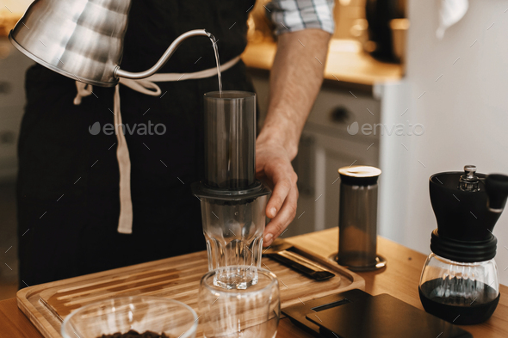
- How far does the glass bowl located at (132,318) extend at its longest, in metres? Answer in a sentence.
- The physical length of the glass bowl located at (132,318) comes to roughly 0.145 m.
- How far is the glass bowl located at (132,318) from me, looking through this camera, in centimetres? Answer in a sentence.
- The camera sees the glass bowl located at (132,318) at a depth of 89.9 cm.
